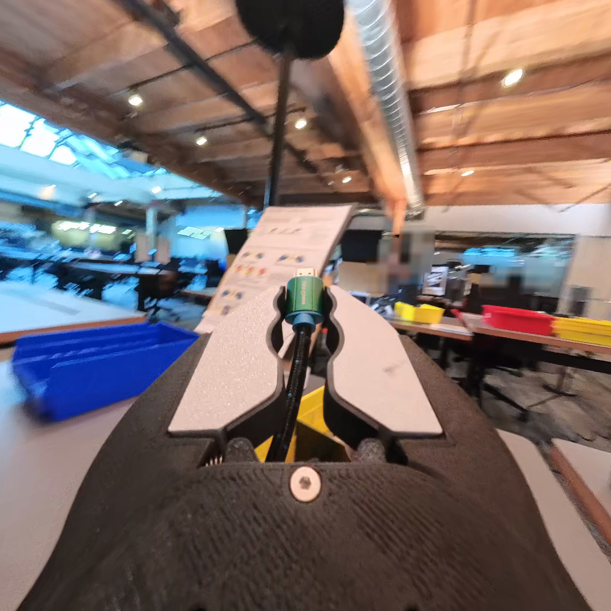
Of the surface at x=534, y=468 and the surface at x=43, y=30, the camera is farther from the surface at x=43, y=30.
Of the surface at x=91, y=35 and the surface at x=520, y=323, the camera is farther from the surface at x=91, y=35.
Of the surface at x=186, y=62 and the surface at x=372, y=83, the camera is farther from the surface at x=186, y=62.
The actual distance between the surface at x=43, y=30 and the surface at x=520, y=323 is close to 5.68 meters.
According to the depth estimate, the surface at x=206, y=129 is 4.95 meters from the camera.
